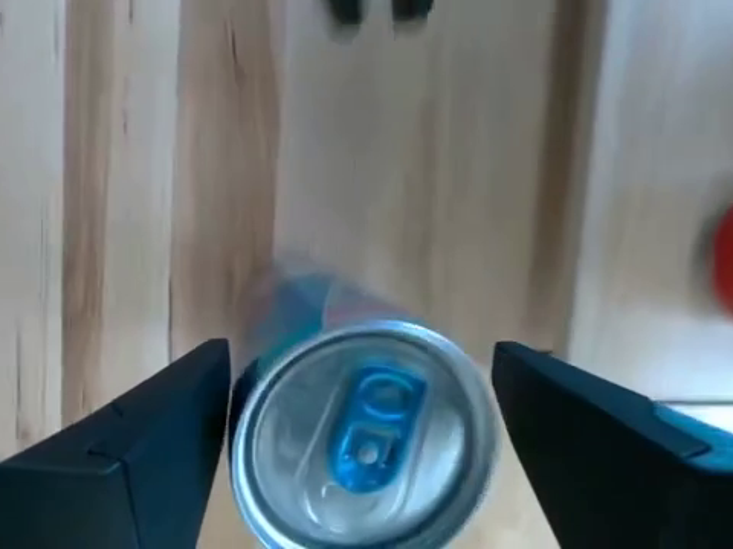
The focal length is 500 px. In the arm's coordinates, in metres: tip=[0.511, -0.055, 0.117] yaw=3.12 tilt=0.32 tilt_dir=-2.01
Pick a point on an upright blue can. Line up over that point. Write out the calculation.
Upright blue can: at (361, 435)
Spot straight below the gripper: (374, 359)
Gap right in the picture ≈ -0.005 m
Gap up in the picture ≈ -0.012 m
Picture right, in the arm's axes = (cos(yaw), sin(yaw)) = (cos(3.12), sin(3.12)) = (-1.000, 0.022)
Picture up, in the arm's axes = (-sin(yaw), cos(yaw)) = (-0.022, -1.000)
Move = gap right × picture right + gap up × picture up = -0.005 × (-1.000, 0.022) + (-0.012) × (-0.022, -1.000) = (0.005, 0.012) m
Goal = tip + move = (0.511, -0.055) + (0.005, 0.012) = (0.516, -0.043) m
Length of the move = √(0.005² + 0.012²) = 0.013 m
Lined up to begin with (within 0.02 m)? 0.013 < 0.02, so yes
